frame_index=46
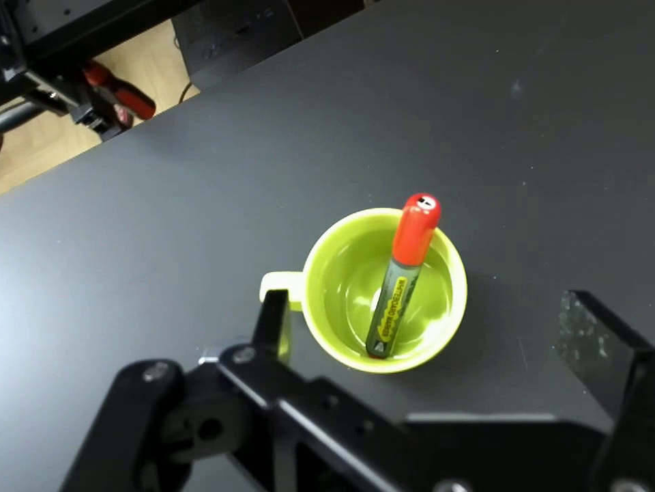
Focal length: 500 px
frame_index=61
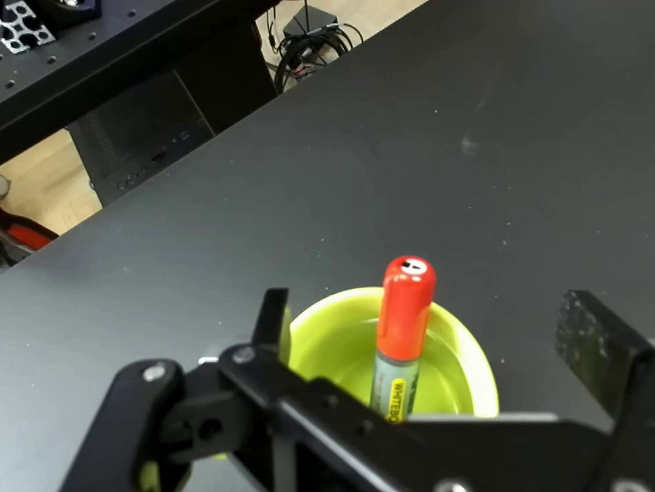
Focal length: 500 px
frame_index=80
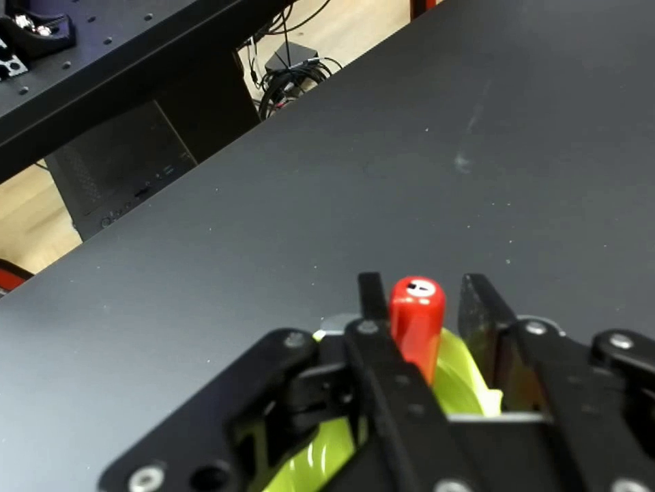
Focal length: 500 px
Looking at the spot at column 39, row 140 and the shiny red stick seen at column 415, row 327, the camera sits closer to the shiny red stick seen at column 415, row 327.
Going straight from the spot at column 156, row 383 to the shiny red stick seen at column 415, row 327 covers 187 mm.
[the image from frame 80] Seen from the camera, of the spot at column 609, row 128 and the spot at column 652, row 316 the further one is the spot at column 609, row 128.
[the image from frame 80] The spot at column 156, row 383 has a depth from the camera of 285 mm.
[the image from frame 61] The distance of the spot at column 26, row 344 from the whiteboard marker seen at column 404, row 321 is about 268 mm.
